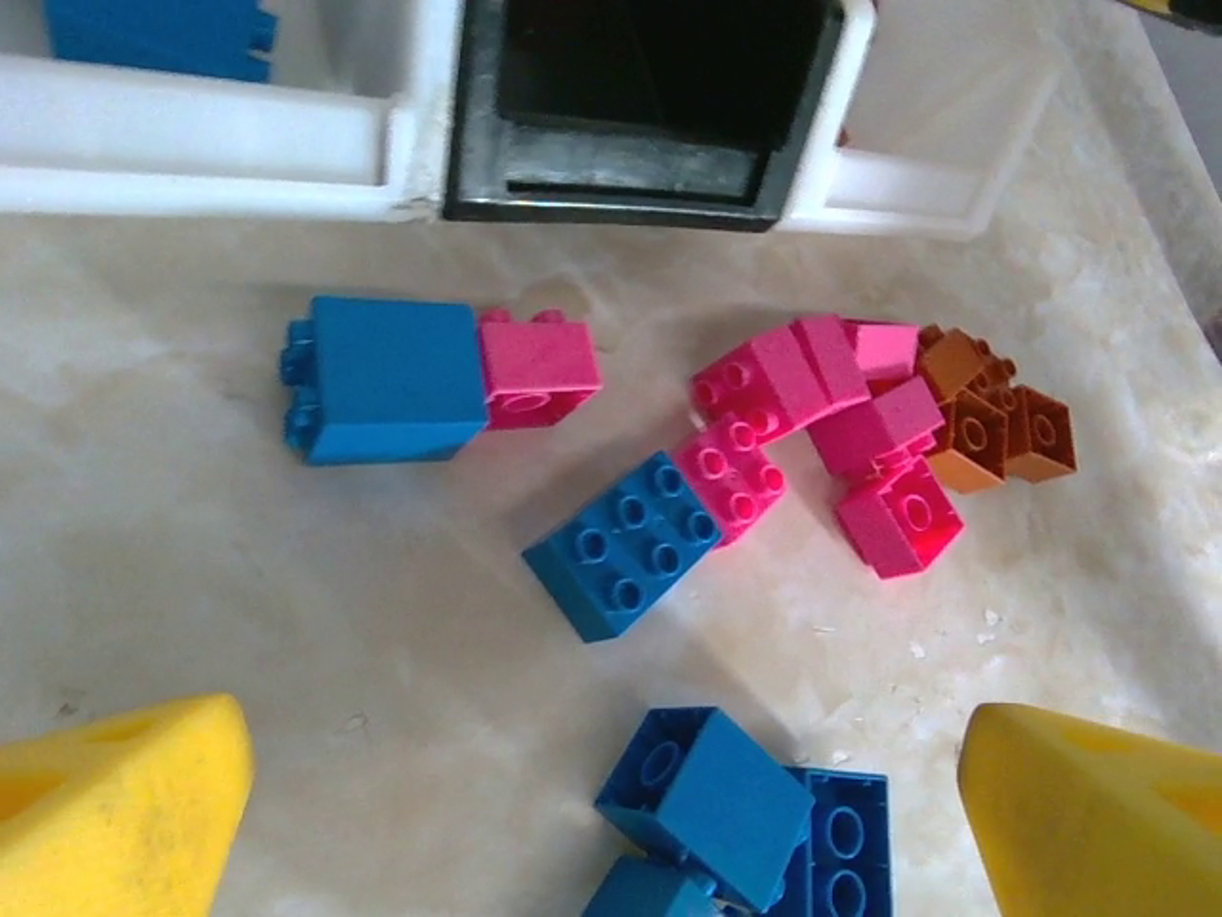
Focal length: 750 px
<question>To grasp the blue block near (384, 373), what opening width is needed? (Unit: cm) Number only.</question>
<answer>4.9</answer>
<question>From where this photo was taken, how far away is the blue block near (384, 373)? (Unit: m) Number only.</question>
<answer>0.172</answer>
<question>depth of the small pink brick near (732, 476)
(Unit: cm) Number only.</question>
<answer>22.9</answer>
